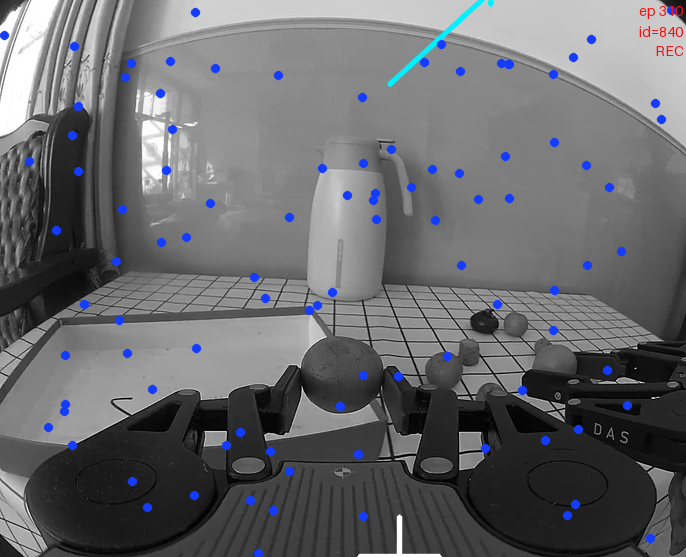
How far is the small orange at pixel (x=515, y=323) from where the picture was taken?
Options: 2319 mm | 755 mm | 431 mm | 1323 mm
431 mm
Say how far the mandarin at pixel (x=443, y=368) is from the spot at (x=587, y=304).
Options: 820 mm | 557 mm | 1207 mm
557 mm
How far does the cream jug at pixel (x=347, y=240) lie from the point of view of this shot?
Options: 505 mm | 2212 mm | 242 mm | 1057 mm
505 mm
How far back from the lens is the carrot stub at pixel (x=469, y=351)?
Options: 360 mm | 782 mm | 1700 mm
360 mm
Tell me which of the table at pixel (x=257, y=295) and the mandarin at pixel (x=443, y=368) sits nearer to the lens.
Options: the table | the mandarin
the mandarin
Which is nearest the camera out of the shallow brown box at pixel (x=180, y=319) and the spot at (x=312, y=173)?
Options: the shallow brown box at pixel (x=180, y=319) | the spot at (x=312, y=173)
the shallow brown box at pixel (x=180, y=319)
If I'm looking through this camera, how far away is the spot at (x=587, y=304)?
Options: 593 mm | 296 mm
593 mm
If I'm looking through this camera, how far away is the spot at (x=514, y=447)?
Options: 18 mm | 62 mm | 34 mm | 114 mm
62 mm
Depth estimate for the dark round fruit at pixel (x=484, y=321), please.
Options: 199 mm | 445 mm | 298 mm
445 mm
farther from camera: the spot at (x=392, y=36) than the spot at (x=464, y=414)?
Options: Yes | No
Yes
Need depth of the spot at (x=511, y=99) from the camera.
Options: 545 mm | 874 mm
545 mm
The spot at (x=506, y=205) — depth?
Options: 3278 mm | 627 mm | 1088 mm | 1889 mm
627 mm
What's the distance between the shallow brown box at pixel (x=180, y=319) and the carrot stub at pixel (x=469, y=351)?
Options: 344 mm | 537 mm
344 mm
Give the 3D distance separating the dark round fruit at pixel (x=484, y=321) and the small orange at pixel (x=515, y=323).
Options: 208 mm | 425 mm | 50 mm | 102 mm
50 mm
